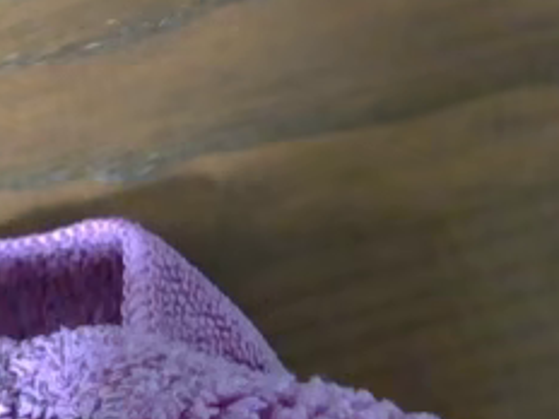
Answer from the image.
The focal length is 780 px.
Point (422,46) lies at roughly 0.138m from the camera.
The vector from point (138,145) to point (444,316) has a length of 0.060m.
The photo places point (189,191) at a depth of 0.141m.
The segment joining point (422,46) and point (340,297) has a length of 0.044m.
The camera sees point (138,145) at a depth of 0.143m.
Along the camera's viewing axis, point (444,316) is 0.134m out.
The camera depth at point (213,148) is 0.141m.
